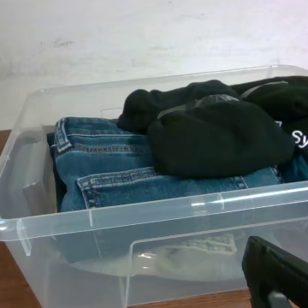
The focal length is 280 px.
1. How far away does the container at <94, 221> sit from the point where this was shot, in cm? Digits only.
17.0
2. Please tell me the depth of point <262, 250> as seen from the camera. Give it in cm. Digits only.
9.0
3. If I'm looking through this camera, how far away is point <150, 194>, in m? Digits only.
0.231
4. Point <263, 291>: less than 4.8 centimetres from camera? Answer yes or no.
No.
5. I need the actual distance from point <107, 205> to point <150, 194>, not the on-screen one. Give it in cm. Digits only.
3.6
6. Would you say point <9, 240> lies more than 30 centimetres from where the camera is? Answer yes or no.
No.
